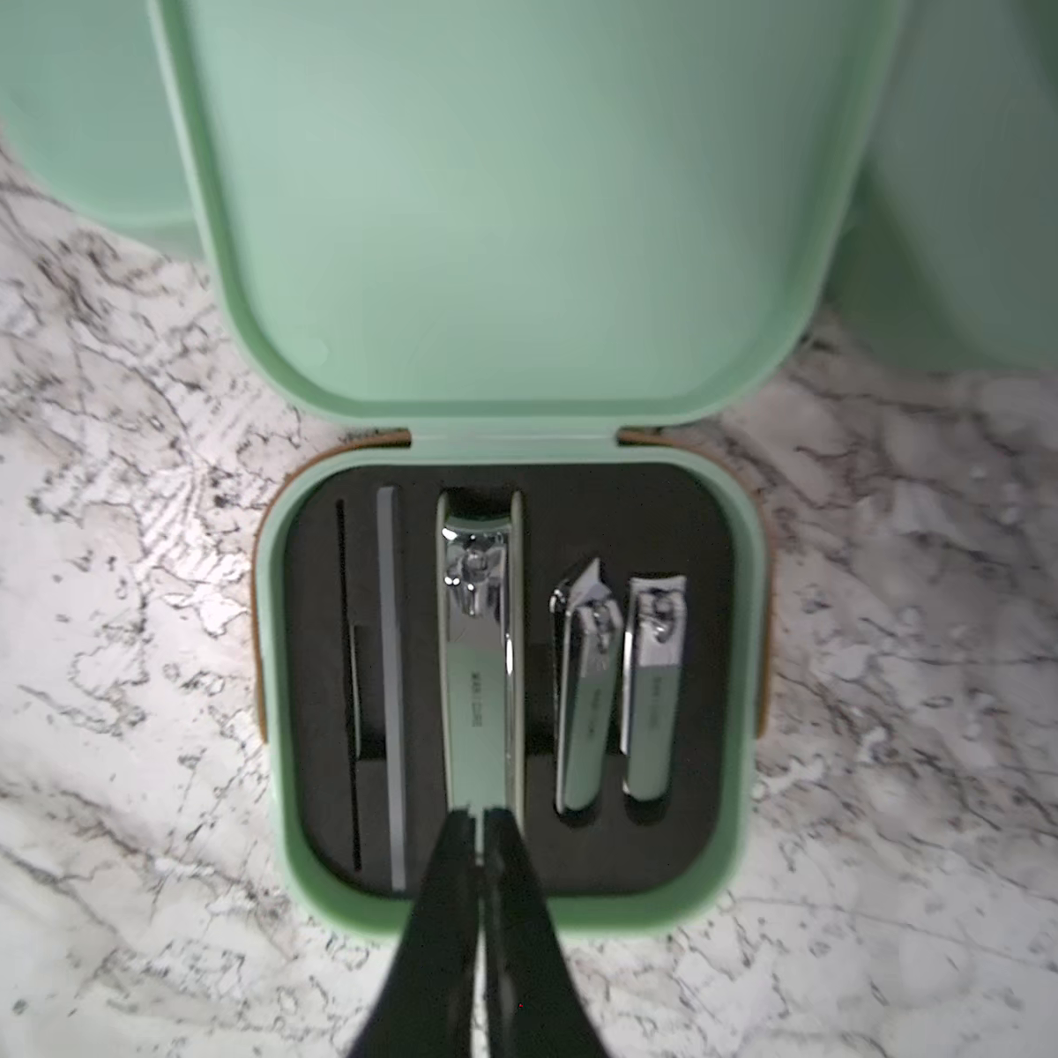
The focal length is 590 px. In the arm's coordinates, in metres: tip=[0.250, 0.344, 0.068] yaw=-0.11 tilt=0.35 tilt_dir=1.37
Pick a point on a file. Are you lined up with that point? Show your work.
File: pixel (391, 686)
Where the gripper would land: (481, 728)
Offset right in the image ≈ -0.021 m
Offset up in the image ≈ 0.009 m
Image right, in the arm's axes = (cos(yaw), sin(yaw)) = (cos(-0.11), sin(-0.11)) = (0.994, -0.110)
Image up, in the arm's axes = (-sin(yaw), cos(yaw)) = (0.110, 0.994)
Move = offset right * image right + offset up * image up = -0.021 * (0.994, -0.110) + 0.009 * (0.110, 0.994) = (-0.020, 0.011) m
Target = tip + move = (0.250, 0.344) + (-0.020, 0.011) = (0.230, 0.355) m
Distance to move = sqrt((-0.020)^2 + 0.011^2) = 0.023 m
Lined up (within 0.02 m)? 0.023 >= 0.02, so no
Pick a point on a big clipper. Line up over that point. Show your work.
Big clipper: pixel (477, 659)
Where the gripper would land: (481, 728)
Offset right in the image ≈ -0.001 m
Offset up in the image ≈ 0.016 m
Image right, in the arm's axes = (cos(yaw), sin(yaw)) = (cos(-0.11), sin(-0.11)) = (0.994, -0.110)
Image up, in the arm's axes = (-sin(yaw), cos(yaw)) = (0.110, 0.994)
Move = offset right * image right + offset up * image up = -0.001 * (0.994, -0.110) + 0.016 * (0.110, 0.994) = (0.001, 0.016) m
Target = tip + move = (0.250, 0.344) + (0.001, 0.016) = (0.251, 0.360) m
Distance to move = sqrt(0.001^2 + 0.016^2) = 0.016 m
Lined up before the move (within 0.02 m)? 0.016 < 0.02, so yes
